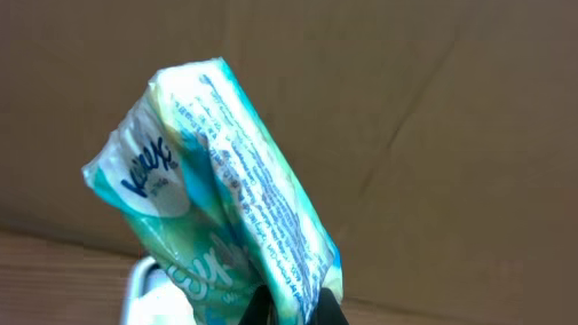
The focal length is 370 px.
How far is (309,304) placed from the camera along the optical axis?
8.3cm

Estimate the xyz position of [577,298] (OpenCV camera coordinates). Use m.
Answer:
(0.339, 0.159, 0.418)

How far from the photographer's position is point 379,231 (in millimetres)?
362

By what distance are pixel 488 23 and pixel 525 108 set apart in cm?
7.6

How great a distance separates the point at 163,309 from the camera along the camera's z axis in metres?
0.304

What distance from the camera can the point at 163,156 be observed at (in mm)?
86

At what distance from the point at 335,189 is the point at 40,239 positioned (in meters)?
0.320

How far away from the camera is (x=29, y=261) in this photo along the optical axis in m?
0.380

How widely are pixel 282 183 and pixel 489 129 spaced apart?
0.785 feet

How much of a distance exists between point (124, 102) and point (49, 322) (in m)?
0.225

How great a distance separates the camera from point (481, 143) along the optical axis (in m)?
0.282

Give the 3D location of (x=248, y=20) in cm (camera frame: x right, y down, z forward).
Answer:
(-2.5, -8.9, 23.4)

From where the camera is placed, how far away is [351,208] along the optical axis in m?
0.344

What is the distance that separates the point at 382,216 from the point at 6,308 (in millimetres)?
360

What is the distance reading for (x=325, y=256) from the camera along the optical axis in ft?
0.315

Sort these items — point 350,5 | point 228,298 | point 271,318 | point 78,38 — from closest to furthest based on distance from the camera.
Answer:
point 271,318 < point 228,298 < point 350,5 < point 78,38

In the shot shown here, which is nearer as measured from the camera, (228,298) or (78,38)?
(228,298)

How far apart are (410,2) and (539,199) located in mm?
219

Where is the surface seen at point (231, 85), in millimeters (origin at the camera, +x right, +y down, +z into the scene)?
(-14, -19, 90)

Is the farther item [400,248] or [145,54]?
[400,248]

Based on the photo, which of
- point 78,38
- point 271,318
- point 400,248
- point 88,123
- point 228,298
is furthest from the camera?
point 400,248

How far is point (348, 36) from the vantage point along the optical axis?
0.770ft

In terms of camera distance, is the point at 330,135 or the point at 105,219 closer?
the point at 330,135
